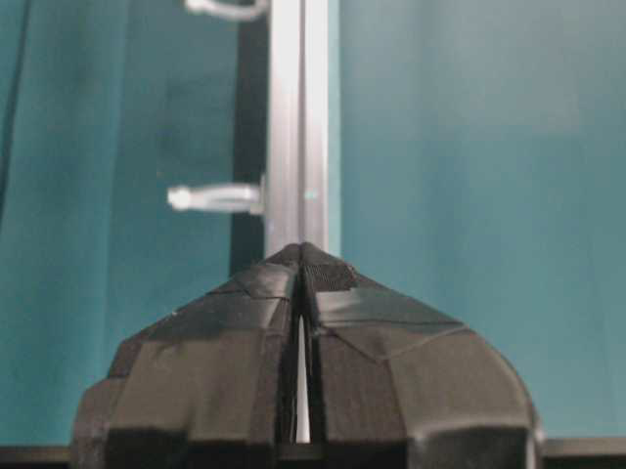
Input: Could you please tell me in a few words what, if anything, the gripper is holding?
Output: Nothing, as far as can be seen
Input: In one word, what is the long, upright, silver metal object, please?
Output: Rail
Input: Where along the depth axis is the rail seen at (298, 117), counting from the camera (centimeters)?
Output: That's 31.3cm.
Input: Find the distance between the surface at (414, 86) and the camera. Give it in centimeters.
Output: The depth is 36.4cm.
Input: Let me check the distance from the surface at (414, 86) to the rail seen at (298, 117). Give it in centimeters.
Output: I'd say 8.9cm.
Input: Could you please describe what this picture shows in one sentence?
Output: Two dark, tape-wrapped gripper fingers point towards an upright silver metal rail with white pegs on its left side, against a teal background.
